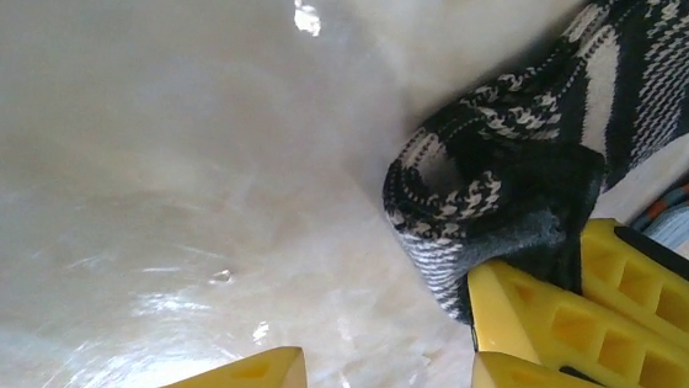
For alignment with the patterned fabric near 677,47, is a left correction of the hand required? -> No.
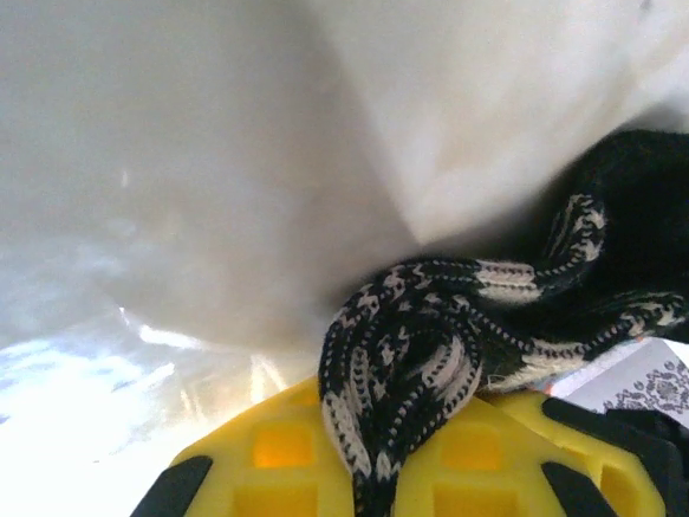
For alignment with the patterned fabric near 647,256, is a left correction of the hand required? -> No.
